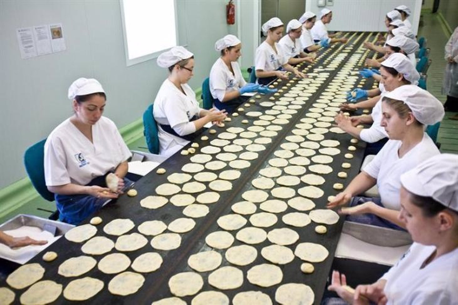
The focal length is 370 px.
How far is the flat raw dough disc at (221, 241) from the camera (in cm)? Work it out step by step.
Edges: (205, 240), (234, 240)
Physical size: about 12.5 cm
Size in the image = 234 - 205 = 29 px
Distance = focal length * physical size / size in the image = 370 * 12.5 / 29 = 159.5 cm
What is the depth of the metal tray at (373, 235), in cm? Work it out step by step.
Edges: (341, 229), (412, 242)
Physical size: about 33.4 cm
Size in the image = sqrt((412 - 341)^2 + (242 - 229)^2) = 72 px
Distance = focal length * physical size / size in the image = 370 * 33.4 / 72 = 171.6 cm
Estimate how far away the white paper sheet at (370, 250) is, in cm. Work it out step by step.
Edges: (337, 244), (401, 256)
Physical size: about 30.2 cm
Size in the image = sqrt((401 - 337)^2 + (256 - 244)^2) = 65 px
Distance = focal length * physical size / size in the image = 370 * 30.2 / 65 = 171.9 cm
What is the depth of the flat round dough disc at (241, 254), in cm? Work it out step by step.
Edges: (225, 258), (257, 252)
Physical size: about 13.3 cm
Size in the image = sqrt((257 - 225)^2 + (258 - 252)^2) = 33 px
Distance = focal length * physical size / size in the image = 370 * 13.3 / 33 = 149.1 cm
